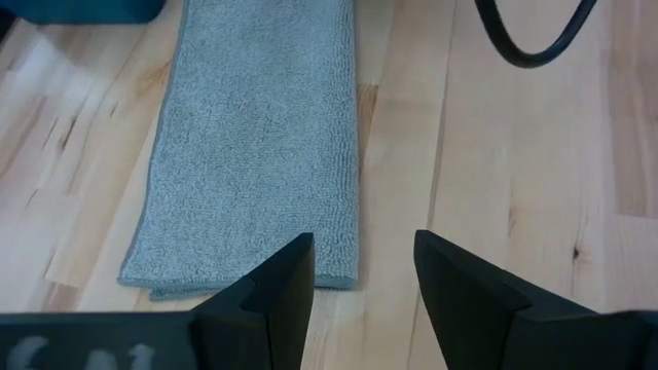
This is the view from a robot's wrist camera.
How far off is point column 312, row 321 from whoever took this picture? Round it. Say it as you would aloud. Nineteen centimetres.
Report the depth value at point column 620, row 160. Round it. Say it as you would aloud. Eighteen centimetres.
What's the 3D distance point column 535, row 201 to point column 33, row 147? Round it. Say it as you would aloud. Thirty-nine centimetres.
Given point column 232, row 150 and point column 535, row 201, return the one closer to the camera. Point column 535, row 201.
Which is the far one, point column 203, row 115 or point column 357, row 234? Point column 203, row 115.
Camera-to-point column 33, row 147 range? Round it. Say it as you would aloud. Twenty-eight centimetres.
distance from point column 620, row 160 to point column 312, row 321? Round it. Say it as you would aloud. Nineteen centimetres.
